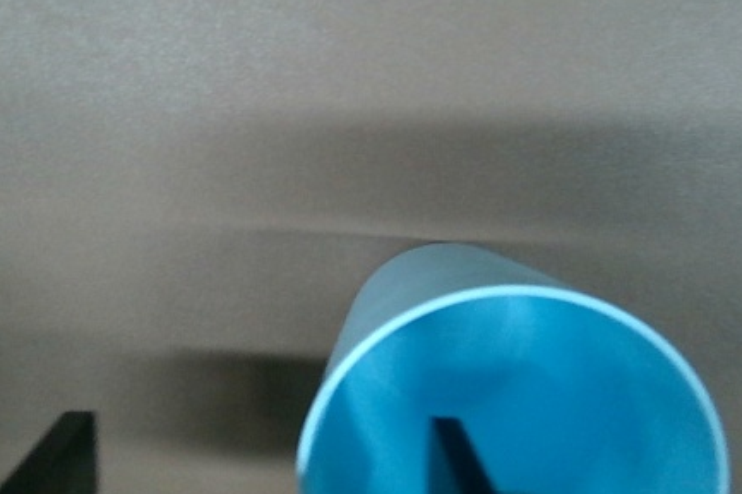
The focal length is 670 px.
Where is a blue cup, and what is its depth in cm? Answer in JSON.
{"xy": [593, 424], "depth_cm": 16.5}
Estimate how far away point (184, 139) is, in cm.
19.4
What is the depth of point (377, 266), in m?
0.20
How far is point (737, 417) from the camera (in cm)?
19.9
